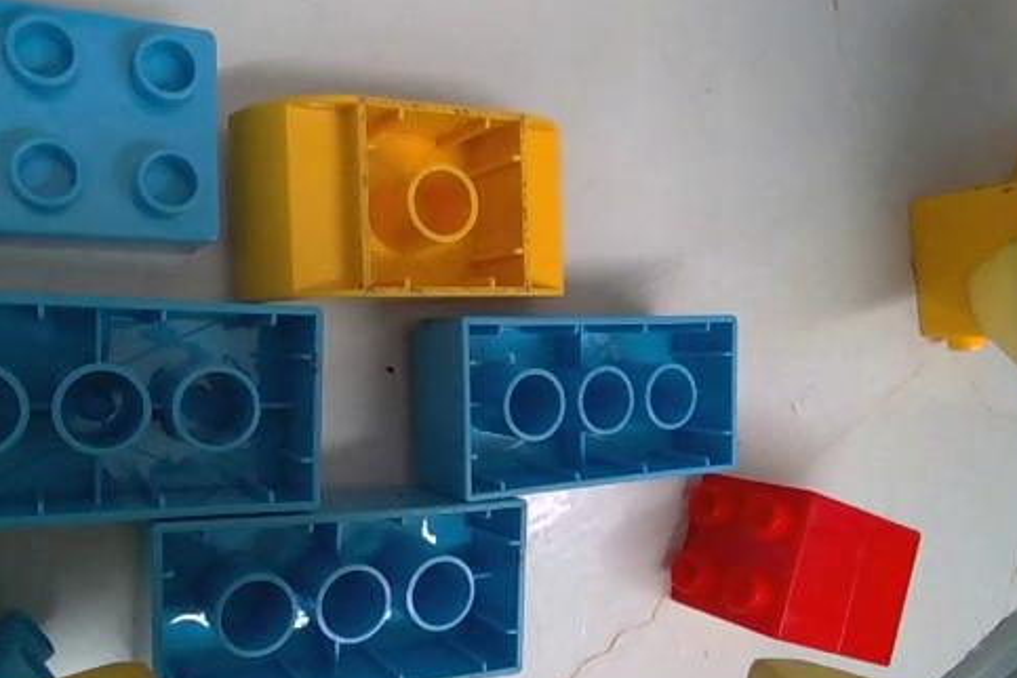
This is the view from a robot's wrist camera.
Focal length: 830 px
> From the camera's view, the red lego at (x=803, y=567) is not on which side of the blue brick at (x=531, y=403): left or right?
Left.
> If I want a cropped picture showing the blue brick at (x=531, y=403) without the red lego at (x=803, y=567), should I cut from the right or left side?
Right.
